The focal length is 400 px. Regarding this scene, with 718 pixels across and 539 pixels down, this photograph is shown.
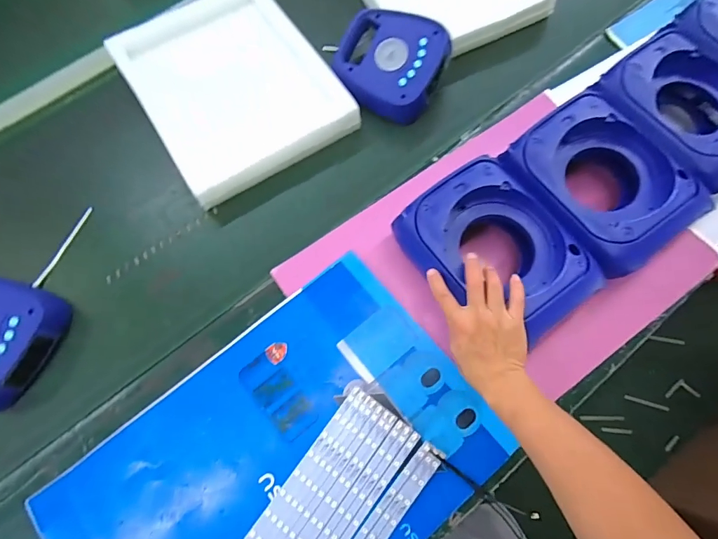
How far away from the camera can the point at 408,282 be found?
546mm

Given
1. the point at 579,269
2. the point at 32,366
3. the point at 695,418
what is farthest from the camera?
the point at 695,418

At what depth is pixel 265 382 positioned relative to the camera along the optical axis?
52.3 centimetres

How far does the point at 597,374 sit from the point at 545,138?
1.033 feet

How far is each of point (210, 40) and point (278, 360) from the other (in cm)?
54.2

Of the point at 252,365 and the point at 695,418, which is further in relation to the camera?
the point at 695,418

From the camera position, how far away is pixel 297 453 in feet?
1.604

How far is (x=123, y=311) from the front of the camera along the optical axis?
0.565m

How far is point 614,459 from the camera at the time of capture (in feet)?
1.088

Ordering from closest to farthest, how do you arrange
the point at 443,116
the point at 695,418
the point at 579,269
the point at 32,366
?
the point at 579,269, the point at 32,366, the point at 443,116, the point at 695,418

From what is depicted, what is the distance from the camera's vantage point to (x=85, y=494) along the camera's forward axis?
47.0 centimetres

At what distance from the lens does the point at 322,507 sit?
18.44 inches

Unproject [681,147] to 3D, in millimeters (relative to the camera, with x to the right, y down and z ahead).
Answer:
(413, -156, 508)

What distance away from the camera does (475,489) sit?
0.469m

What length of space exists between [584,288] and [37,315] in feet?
2.262

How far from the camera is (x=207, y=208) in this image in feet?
1.955

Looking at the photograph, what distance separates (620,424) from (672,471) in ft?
0.521

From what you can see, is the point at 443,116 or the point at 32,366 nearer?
the point at 32,366

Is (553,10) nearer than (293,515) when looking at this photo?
No

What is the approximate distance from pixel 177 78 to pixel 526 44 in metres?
0.590

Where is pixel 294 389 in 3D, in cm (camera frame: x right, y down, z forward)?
(-8.5, 16.0, 52.1)

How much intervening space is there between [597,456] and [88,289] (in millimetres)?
652

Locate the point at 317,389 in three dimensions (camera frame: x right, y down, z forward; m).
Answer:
(-0.054, 0.160, 0.520)
